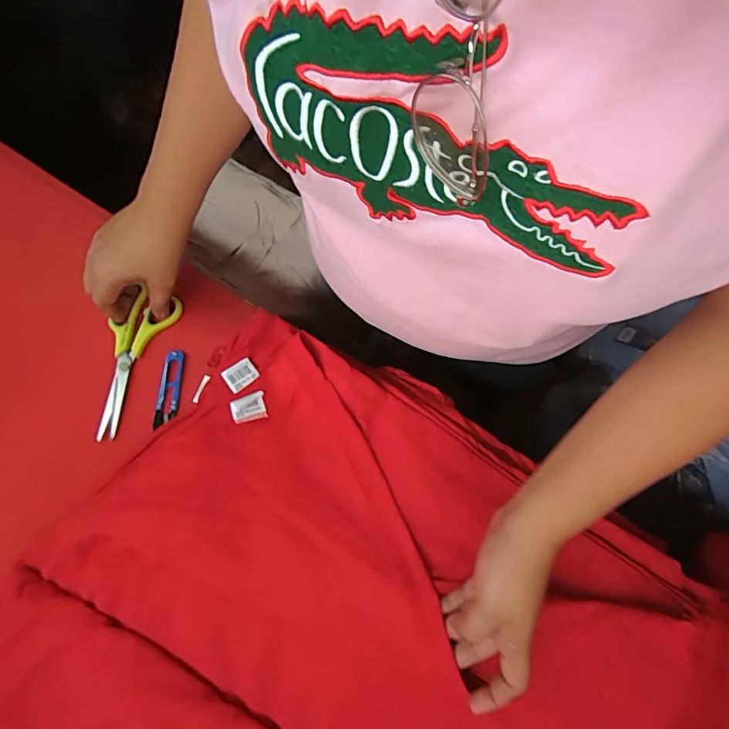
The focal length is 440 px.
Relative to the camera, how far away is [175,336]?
1.874 ft

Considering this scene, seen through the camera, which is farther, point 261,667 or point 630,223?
point 261,667

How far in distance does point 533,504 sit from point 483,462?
4.58 inches

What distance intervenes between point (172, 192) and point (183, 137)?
5.5 centimetres

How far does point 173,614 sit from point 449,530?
259 mm

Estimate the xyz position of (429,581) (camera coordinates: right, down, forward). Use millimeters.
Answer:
(64, 203, 425)

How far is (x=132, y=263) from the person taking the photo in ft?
1.608

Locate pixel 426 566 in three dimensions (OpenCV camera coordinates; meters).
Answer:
(0.063, 0.192, 0.432)

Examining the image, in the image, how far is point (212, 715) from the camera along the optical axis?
1.357 feet

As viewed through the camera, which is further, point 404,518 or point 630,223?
point 404,518

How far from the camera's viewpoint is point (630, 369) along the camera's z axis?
1.090 feet

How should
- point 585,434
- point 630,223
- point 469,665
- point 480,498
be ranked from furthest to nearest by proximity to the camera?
point 480,498
point 469,665
point 585,434
point 630,223

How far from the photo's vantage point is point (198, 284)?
0.586m

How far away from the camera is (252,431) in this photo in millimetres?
475

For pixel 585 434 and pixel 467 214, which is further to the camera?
pixel 585 434

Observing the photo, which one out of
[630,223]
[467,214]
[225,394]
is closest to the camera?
[630,223]

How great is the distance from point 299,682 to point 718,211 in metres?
0.478

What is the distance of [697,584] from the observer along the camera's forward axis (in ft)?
1.435

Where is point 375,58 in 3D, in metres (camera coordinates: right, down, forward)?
(0.005, -0.129, 0.181)

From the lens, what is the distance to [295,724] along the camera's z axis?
1.382ft

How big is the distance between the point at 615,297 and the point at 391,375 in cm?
32.2

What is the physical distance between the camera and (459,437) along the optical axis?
18.66 inches

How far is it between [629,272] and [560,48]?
0.335 ft
